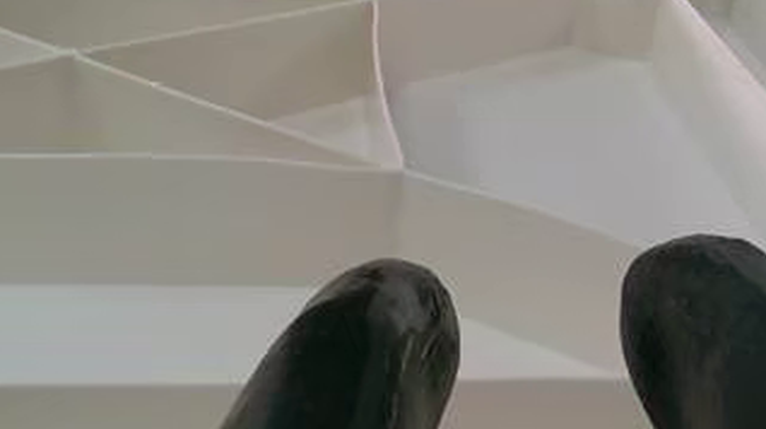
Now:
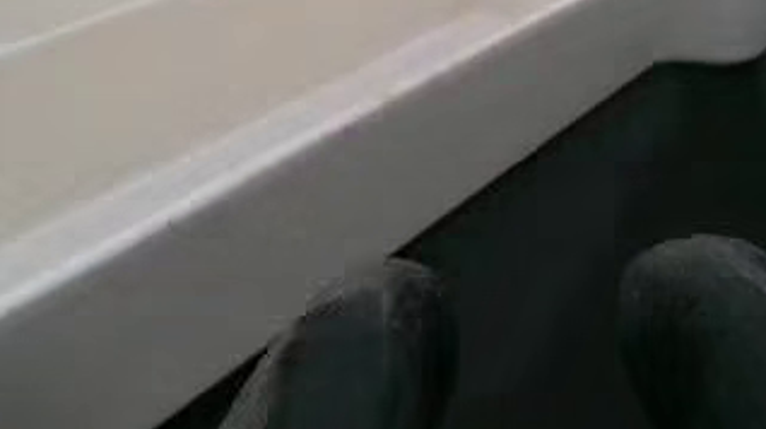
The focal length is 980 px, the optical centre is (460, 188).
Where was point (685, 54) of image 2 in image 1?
out of view
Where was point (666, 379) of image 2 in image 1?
on the gripper
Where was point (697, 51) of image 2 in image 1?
out of view
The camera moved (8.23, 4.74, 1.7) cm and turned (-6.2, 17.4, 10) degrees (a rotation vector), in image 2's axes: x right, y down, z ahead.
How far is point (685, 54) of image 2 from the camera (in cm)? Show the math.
In image 1: out of view, so can't triangulate
Estimated depth ≈ 23.6 cm
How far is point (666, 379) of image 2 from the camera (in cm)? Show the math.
In image 1: it moves with the camera, so can't triangulate
Estimated depth ≈ 8.3 cm
